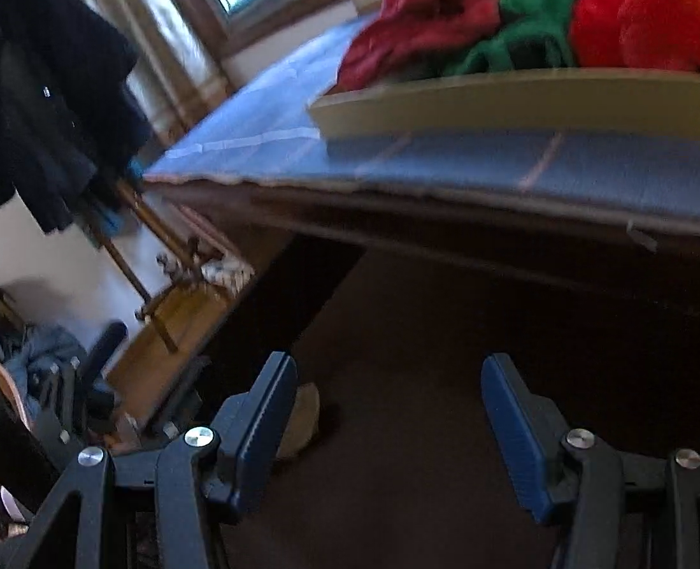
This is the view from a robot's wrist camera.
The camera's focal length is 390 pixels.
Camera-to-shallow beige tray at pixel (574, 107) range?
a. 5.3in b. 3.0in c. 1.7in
a
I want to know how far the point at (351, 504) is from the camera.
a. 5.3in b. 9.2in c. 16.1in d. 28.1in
b
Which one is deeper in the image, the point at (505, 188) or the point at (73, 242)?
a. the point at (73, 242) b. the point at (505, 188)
a
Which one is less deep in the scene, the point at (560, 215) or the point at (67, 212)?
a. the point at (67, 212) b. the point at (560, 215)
b
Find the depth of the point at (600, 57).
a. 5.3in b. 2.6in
a
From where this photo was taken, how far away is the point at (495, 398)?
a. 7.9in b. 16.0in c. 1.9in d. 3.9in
d
